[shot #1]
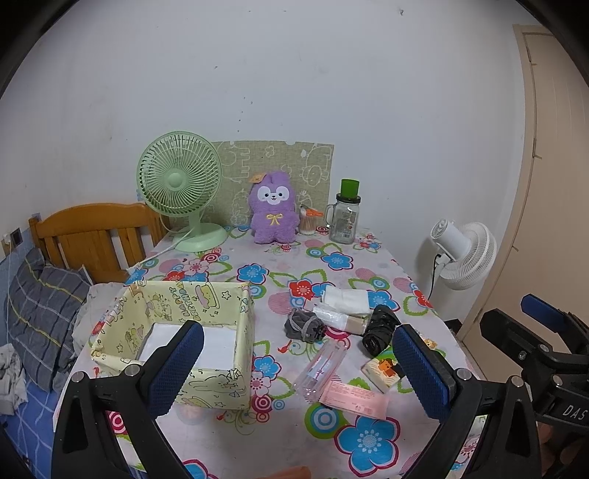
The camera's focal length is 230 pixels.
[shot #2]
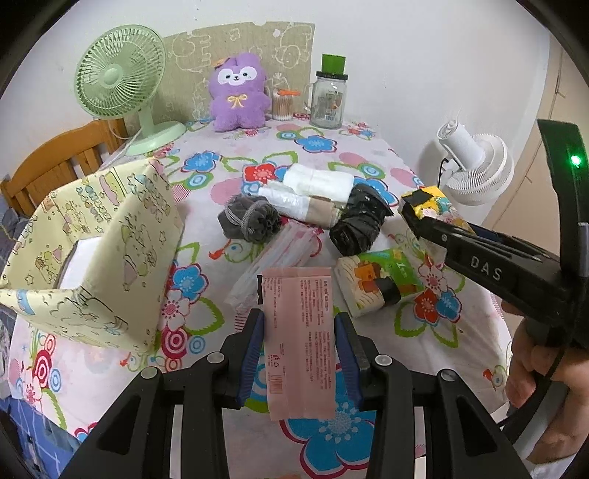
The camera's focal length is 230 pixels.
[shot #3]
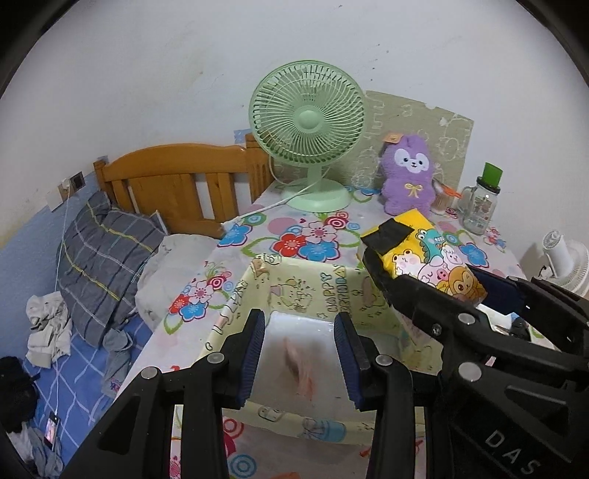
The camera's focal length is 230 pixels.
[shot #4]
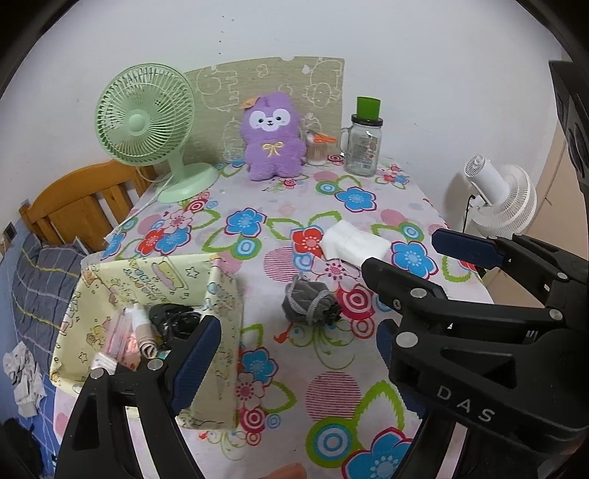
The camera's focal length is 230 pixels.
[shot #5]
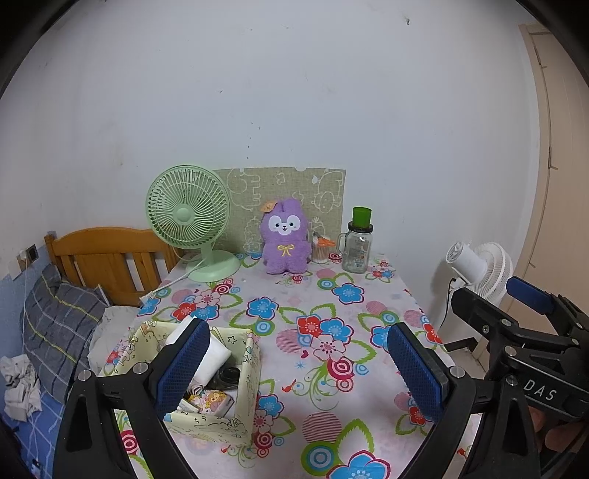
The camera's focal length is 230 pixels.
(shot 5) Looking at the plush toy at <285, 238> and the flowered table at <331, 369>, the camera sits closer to the flowered table.
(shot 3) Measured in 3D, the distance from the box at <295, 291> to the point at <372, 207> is 37.1 centimetres.
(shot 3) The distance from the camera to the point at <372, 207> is 52.8 centimetres.
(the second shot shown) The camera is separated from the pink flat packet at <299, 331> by 11.7 centimetres.
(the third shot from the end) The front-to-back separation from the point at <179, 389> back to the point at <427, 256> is 4.6 centimetres.
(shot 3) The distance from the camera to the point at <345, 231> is 44.7 centimetres.
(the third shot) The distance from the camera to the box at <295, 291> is 25.1 centimetres.
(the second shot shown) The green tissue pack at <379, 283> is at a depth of 18.4 centimetres.
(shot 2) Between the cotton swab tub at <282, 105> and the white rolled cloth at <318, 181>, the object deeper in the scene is the cotton swab tub.
